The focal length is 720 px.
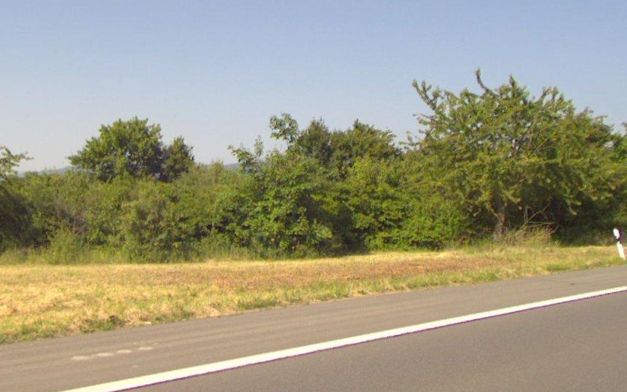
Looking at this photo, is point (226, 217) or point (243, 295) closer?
point (243, 295)

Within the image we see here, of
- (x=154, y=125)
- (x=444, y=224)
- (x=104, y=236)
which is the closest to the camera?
(x=104, y=236)

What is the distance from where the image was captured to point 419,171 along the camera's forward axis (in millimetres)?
44225

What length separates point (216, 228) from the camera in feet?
119

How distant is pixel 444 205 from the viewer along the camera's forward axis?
1665 inches

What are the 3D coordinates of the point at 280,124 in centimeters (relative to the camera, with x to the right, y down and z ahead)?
(-171, -337, 3596)

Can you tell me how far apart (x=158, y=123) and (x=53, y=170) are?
18036 mm

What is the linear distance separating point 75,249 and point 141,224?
10.5 ft

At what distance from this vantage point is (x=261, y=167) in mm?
36927

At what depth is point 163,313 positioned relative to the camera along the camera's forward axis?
9.81 m

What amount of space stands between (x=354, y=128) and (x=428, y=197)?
2043 cm

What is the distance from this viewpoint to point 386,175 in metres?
43.0

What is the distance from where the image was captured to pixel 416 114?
1544 inches

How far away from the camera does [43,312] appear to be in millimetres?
10173

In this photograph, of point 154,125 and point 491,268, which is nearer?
point 491,268

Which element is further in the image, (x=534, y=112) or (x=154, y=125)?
(x=154, y=125)

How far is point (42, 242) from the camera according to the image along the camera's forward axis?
33095mm

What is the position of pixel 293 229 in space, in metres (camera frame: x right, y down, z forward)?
(-1.03, 1.52, 34.43)

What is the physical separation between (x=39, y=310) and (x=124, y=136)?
4519 centimetres

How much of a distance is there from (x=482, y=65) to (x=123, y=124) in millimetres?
29412

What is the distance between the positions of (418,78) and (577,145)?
1036 cm

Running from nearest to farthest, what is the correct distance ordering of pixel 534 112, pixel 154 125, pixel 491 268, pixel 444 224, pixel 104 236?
1. pixel 491 268
2. pixel 104 236
3. pixel 534 112
4. pixel 444 224
5. pixel 154 125

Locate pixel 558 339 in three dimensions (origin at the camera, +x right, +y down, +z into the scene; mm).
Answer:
(2745, 1588, 9042)
